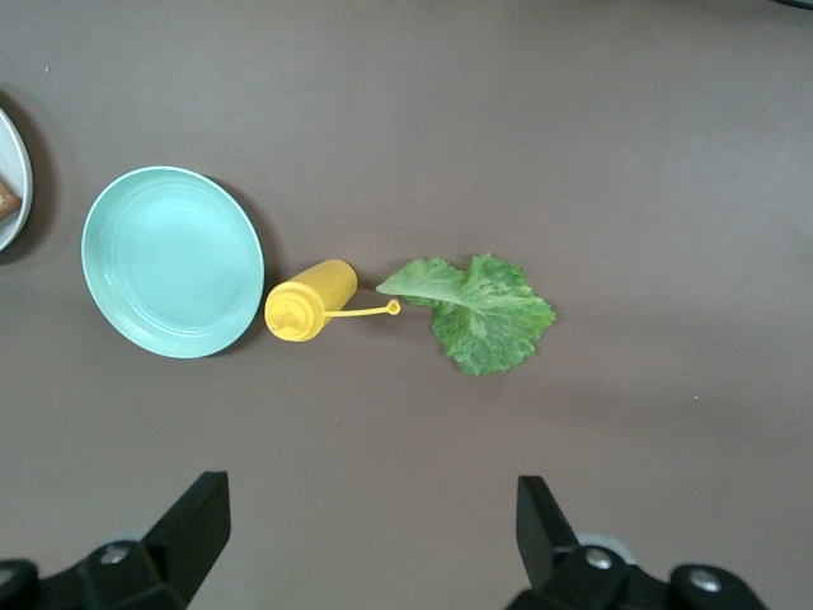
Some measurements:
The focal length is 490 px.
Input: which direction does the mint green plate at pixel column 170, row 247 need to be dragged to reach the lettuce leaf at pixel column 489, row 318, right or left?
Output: right
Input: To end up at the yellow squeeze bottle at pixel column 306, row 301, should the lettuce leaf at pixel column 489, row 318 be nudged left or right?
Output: left
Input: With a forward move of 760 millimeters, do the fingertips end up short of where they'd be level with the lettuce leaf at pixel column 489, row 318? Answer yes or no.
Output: no
